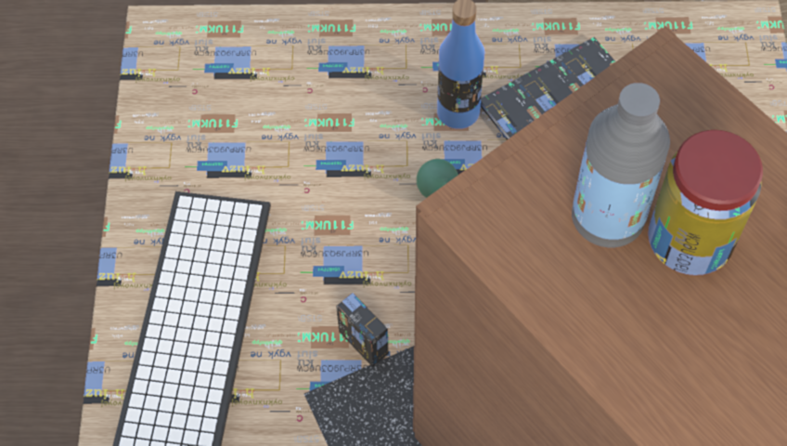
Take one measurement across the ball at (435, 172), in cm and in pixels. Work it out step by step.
Real span ≈ 5.2 cm
Edges: (418, 185), (449, 163)
Span in the image = √((449 - 418)² + (185 - 163)²) = 38 px
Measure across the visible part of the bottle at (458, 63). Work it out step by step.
Real span ≈ 5.7 cm
Edges: (439, 63), (483, 65)
Span in the image = √((483 - 439)² + (65 - 63)²) = 44 px
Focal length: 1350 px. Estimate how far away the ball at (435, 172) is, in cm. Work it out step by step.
Depth = focal length · real span / span in the image = 1350 · 5.2 / 38 = 184.7 cm
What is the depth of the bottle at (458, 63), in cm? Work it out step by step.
Depth = focal length · real span / span in the image = 1350 · 5.7 / 44 = 174.9 cm
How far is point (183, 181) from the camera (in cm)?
184.2
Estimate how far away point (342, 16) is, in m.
1.975
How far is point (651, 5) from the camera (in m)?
1.980
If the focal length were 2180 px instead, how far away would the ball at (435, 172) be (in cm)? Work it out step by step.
Depth = focal length · real span / span in the image = 2180 · 5.2 / 38 = 298.3 cm
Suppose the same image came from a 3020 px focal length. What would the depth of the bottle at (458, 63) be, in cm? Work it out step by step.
Depth = focal length · real span / span in the image = 3020 · 5.7 / 44 = 391.2 cm
